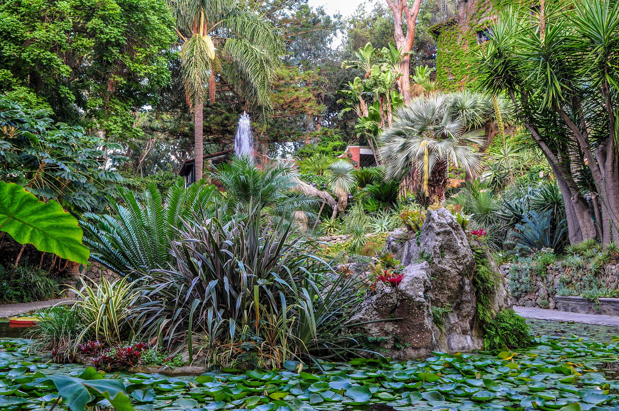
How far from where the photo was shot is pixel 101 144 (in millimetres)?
10297

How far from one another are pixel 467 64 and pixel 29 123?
53.7 feet

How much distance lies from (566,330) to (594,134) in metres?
4.53

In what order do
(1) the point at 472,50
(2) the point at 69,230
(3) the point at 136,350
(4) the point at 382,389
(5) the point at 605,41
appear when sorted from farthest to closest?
(1) the point at 472,50, (5) the point at 605,41, (3) the point at 136,350, (4) the point at 382,389, (2) the point at 69,230

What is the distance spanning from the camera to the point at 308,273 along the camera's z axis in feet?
12.8

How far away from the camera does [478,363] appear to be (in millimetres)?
3615

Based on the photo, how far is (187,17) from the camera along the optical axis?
16.2 metres

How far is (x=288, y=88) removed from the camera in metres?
23.3

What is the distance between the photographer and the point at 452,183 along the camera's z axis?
58.3 feet

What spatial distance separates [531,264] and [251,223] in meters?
6.93

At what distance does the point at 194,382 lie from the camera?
311 cm

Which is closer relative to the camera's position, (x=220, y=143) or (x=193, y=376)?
(x=193, y=376)

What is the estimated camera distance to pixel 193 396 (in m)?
2.74

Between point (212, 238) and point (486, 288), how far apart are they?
10.2 ft

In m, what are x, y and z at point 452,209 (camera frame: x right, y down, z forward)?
(2.16, 0.07, 6.58)

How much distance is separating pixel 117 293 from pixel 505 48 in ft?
25.9

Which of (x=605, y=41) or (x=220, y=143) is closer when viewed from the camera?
(x=605, y=41)

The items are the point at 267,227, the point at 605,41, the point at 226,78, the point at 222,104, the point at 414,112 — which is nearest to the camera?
the point at 267,227

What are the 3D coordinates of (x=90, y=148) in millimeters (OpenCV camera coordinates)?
(-4741, -1228, 9461)

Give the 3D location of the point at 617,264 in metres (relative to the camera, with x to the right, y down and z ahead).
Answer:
(5.27, 1.01, 7.46)

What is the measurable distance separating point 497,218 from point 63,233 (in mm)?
11017

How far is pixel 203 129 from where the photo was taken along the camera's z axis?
24.7 meters
